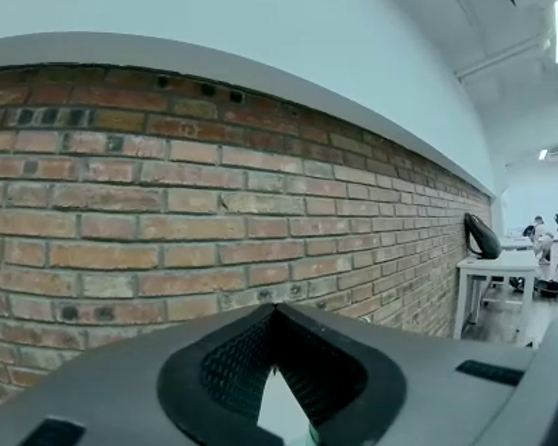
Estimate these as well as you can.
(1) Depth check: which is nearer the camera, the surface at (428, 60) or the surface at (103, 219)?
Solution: surface at (103, 219)
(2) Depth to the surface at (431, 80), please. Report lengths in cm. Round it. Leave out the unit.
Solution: 97
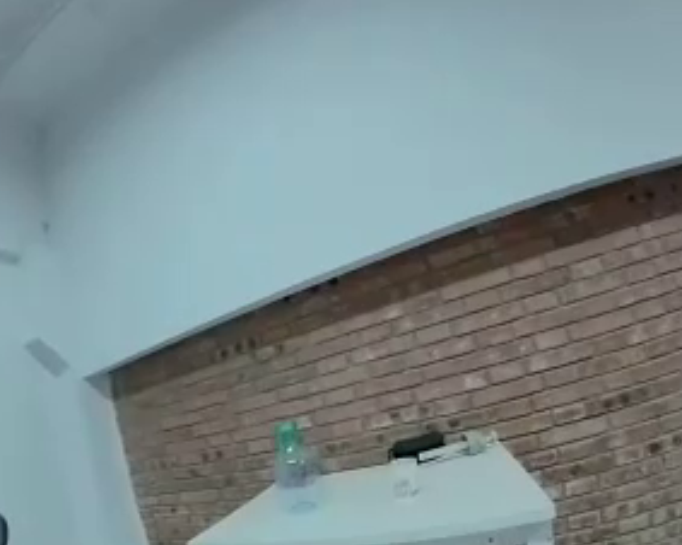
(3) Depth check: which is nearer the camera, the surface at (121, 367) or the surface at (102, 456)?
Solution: surface at (102, 456)
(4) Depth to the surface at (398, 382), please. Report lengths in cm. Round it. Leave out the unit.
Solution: 124
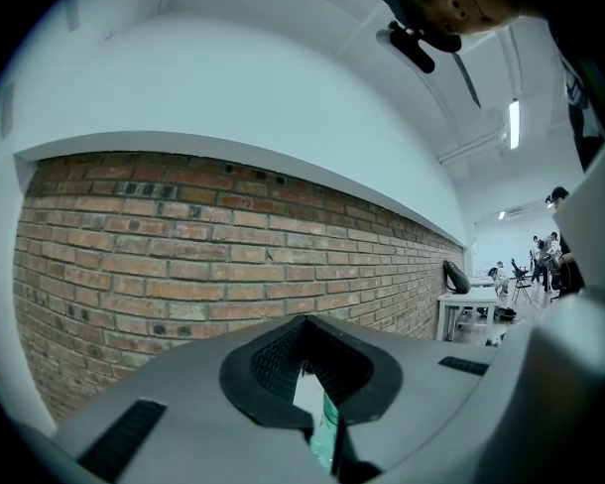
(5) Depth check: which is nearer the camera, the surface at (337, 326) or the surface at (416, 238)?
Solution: surface at (337, 326)
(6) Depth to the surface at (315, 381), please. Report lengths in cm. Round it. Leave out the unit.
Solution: 34
